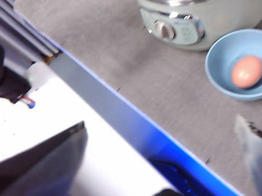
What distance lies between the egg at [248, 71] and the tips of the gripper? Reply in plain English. 10.7 inches away.
